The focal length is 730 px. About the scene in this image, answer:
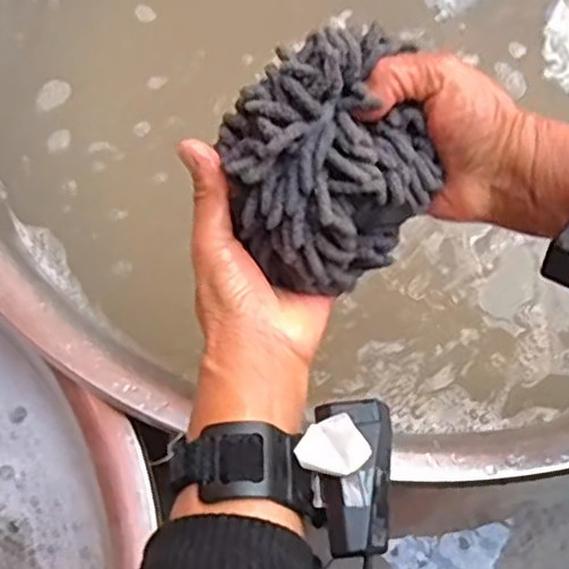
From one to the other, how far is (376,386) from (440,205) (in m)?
0.14

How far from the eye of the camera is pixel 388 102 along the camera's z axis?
348mm

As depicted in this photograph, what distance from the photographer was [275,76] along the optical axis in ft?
1.15

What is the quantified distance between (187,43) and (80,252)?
191 mm

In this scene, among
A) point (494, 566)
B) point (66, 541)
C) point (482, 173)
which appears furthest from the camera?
point (494, 566)

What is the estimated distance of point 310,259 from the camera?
0.36 metres

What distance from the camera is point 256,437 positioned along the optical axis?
31.8cm

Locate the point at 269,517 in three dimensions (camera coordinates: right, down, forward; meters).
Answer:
(-0.006, 0.100, 0.306)

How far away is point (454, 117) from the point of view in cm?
34.6

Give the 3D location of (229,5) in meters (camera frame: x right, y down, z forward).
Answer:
(-0.042, -0.218, 0.611)

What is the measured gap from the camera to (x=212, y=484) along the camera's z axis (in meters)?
0.31

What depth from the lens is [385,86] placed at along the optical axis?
348 mm

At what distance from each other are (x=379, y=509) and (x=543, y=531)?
1.026 ft

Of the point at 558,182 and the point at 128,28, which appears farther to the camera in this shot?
the point at 128,28

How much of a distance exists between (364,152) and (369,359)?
0.530ft

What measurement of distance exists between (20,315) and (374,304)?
0.22 m

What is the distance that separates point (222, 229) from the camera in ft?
1.22

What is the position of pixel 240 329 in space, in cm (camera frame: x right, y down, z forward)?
(-2.1, 2.3, 35.8)

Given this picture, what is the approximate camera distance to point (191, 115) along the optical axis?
0.56m

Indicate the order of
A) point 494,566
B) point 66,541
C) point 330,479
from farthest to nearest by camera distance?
point 494,566
point 66,541
point 330,479

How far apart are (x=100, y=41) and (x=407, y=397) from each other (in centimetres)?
37.0

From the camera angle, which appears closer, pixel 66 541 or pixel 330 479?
pixel 330 479

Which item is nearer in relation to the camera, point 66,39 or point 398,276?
point 398,276
